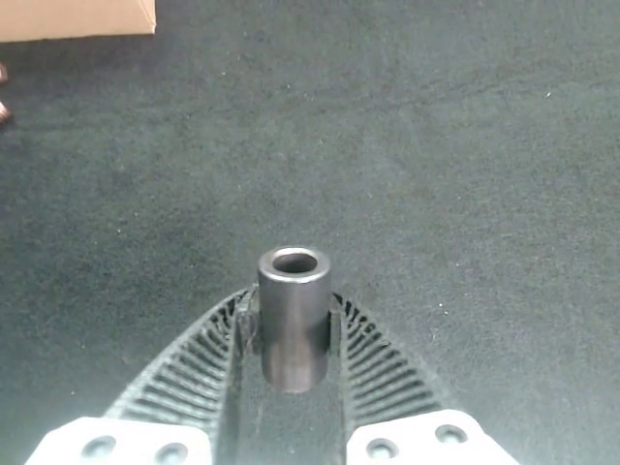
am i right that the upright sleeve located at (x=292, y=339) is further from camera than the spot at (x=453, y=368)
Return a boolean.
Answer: False
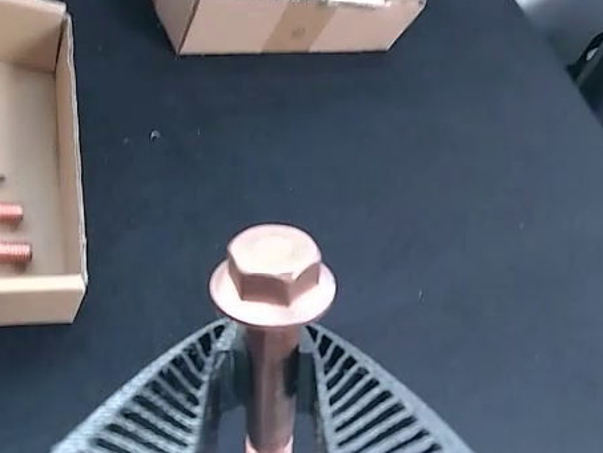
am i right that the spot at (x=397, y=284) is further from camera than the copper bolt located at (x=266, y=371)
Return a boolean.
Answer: True
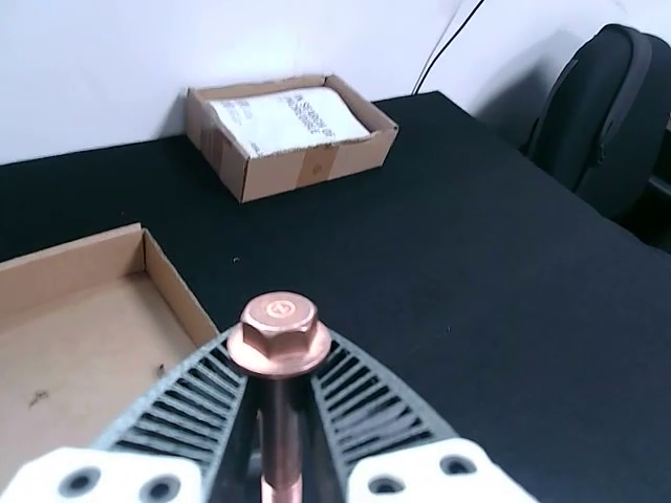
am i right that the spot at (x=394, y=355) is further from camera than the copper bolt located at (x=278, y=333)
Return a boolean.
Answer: True
